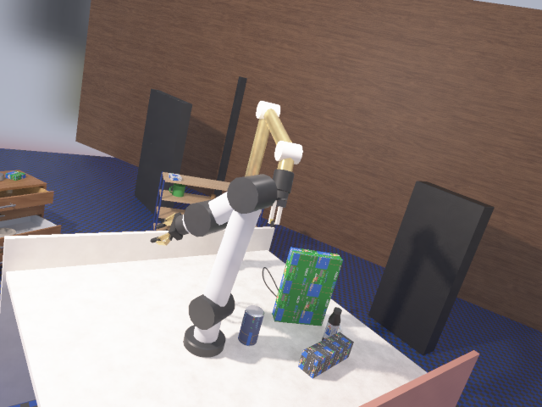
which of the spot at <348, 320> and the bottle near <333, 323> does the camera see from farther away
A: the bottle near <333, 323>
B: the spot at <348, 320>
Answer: B
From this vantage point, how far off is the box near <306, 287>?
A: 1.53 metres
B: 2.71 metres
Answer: A
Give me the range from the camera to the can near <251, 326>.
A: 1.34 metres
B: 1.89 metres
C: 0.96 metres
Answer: A
